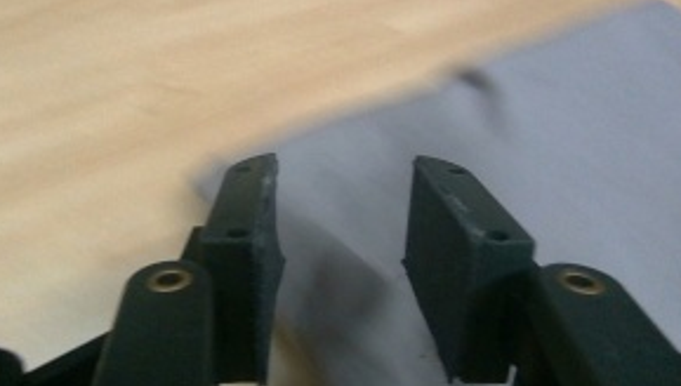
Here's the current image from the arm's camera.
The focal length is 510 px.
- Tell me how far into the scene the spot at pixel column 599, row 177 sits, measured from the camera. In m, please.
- 0.193 m
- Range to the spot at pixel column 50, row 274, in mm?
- 147 mm
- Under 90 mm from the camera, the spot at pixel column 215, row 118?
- no
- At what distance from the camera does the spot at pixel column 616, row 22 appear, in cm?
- 24.7 cm
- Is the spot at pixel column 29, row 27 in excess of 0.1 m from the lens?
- yes
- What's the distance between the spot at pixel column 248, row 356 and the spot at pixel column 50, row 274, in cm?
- 10.2 cm
